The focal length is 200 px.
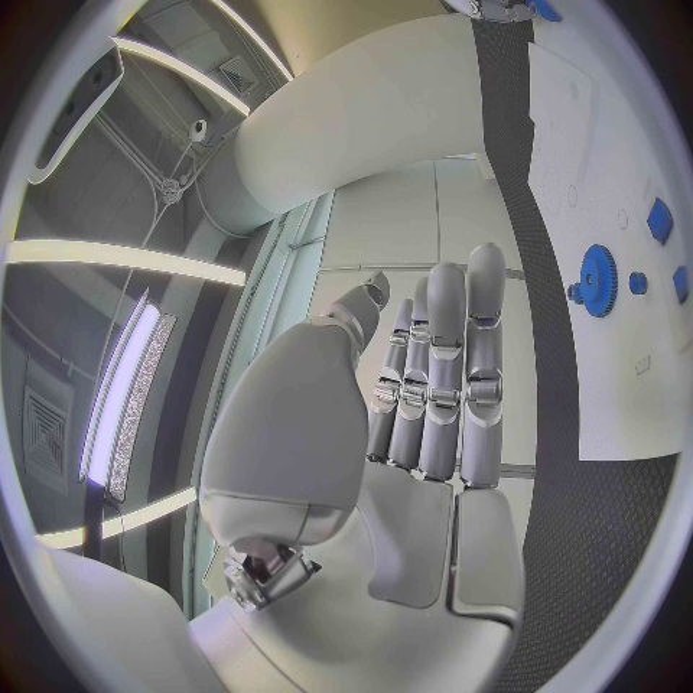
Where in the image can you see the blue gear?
[595, 276]

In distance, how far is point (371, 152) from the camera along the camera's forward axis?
3.132 ft

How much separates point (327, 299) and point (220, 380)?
1.12m

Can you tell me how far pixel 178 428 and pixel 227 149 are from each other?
211.3 cm

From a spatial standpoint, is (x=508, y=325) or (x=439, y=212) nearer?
(x=508, y=325)

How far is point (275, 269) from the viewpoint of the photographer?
185.4 centimetres

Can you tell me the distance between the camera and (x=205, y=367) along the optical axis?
5.133 ft

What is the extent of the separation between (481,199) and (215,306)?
2407mm

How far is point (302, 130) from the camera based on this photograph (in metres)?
0.92

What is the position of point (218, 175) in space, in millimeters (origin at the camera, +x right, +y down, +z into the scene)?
(-1128, -1201, 1230)

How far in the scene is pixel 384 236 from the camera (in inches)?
54.03

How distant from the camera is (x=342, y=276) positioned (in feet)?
4.74

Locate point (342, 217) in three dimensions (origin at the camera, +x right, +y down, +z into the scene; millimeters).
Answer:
(-58, -936, 1601)

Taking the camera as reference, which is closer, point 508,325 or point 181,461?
point 508,325

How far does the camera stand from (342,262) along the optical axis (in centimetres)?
147.8

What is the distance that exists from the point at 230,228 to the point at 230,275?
28.02 inches

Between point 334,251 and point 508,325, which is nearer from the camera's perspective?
point 508,325

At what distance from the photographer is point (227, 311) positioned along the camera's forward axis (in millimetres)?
1587
